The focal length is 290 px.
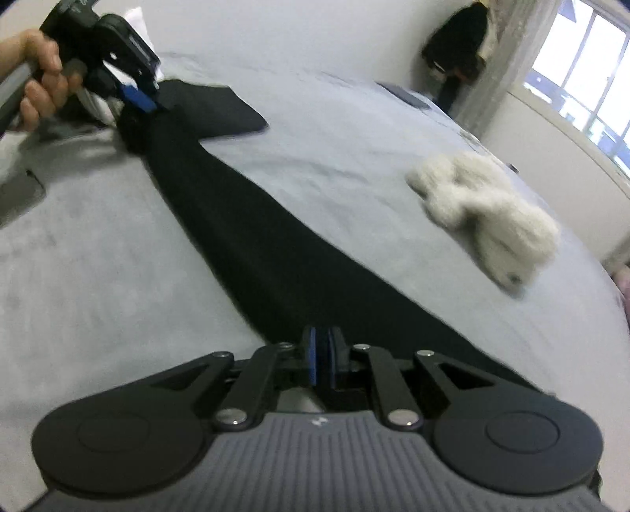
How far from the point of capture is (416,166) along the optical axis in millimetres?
567

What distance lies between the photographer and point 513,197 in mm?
378

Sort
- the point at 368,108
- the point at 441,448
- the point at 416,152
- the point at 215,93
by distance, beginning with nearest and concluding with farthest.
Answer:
the point at 441,448
the point at 215,93
the point at 416,152
the point at 368,108

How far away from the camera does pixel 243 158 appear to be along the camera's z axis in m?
0.36

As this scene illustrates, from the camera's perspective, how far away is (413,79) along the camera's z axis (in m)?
2.13

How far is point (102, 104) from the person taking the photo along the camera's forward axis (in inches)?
10.81

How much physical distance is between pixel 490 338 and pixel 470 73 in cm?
239.6

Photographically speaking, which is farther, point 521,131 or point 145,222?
point 521,131

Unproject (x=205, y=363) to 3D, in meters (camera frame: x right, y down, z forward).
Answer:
(-0.037, 0.033, 0.087)

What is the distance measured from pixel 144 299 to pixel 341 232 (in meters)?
0.21

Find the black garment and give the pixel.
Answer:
(252, 220)

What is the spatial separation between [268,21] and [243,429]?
5.852 ft

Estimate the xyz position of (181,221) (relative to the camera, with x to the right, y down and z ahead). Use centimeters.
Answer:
(-12.9, -3.9, 25.2)

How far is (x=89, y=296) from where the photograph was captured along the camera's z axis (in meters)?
0.17

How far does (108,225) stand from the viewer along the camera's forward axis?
0.22 m

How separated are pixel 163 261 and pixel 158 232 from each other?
0.113ft

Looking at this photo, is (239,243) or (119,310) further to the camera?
(239,243)

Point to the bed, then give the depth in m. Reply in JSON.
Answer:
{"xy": [98, 256], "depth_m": 0.194}

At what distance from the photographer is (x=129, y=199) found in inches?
9.63
